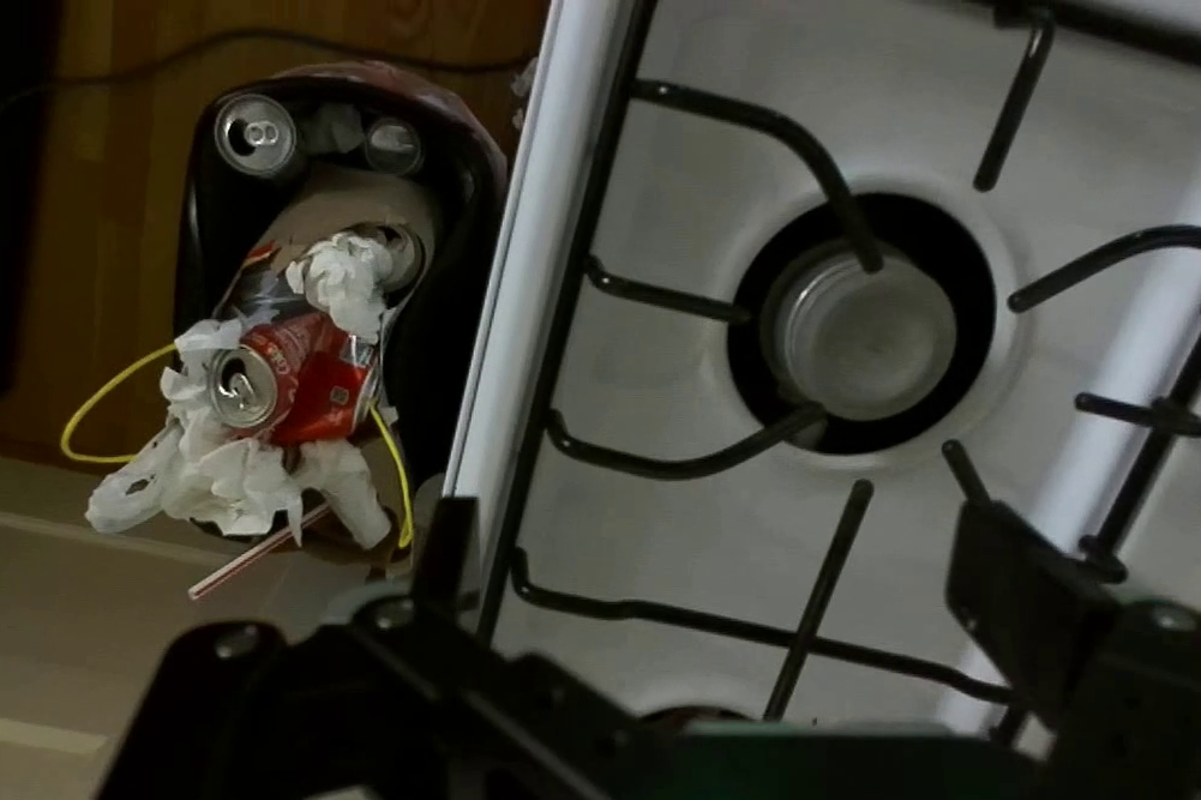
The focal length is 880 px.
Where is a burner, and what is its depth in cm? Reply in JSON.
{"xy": [866, 343], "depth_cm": 31.9}
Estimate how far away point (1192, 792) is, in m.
0.08
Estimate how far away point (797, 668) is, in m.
0.36
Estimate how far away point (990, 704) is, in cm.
38.1
